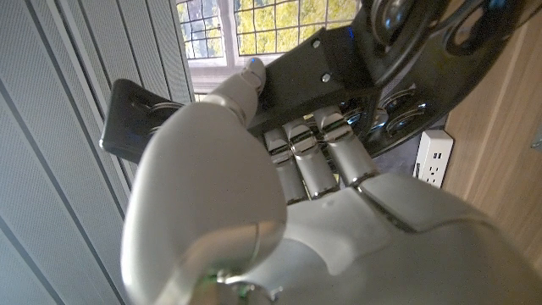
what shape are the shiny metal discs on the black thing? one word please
round

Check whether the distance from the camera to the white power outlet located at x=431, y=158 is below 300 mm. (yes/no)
No

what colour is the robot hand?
the robot hand is silvery grey.

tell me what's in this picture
a metallic robot hand is gripping a black curved object with shiny metal discs, with a window, a grey ridged panel and a power outlet around it.

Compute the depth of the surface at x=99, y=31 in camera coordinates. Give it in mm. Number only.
1014

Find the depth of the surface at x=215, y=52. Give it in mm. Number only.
646

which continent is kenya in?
kenya is in africa.

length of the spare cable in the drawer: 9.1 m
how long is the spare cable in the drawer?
9.1 m

